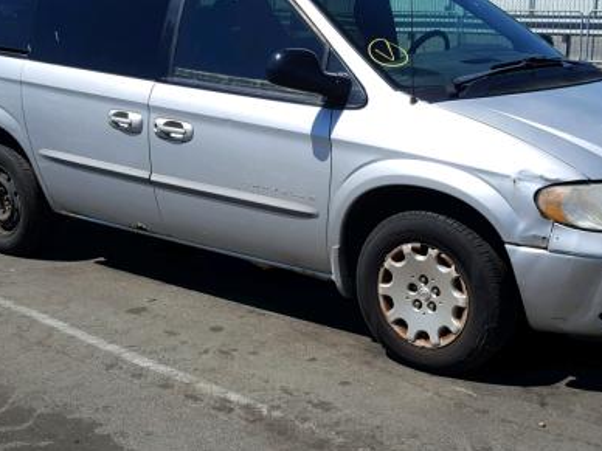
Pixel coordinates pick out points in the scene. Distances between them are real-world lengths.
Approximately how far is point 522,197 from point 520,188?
0.13 ft

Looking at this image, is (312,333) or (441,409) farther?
(312,333)

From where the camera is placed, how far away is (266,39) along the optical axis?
16.5 feet

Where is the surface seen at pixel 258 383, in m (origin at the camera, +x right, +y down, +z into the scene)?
(-0.19, 0.70, 4.56)

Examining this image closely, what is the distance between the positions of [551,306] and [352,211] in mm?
1032

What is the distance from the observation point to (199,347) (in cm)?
501

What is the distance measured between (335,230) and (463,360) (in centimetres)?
84

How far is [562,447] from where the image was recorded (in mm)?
3876

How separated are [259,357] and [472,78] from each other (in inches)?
65.2

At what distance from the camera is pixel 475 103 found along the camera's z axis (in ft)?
14.7

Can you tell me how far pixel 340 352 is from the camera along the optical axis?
4.93 m

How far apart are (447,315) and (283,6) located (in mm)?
1717

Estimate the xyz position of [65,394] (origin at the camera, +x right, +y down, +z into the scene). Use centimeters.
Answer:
(-101, 73, 449)

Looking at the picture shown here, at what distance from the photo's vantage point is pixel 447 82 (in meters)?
4.64

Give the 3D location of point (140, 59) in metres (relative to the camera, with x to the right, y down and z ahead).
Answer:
(-0.85, -0.88, 5.45)

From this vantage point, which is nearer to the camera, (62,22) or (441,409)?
(441,409)

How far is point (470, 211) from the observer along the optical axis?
4.30 metres

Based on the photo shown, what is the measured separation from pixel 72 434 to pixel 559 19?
2003cm

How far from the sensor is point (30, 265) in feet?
21.3

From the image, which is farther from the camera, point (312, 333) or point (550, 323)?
point (312, 333)

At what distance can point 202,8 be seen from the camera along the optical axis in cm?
526
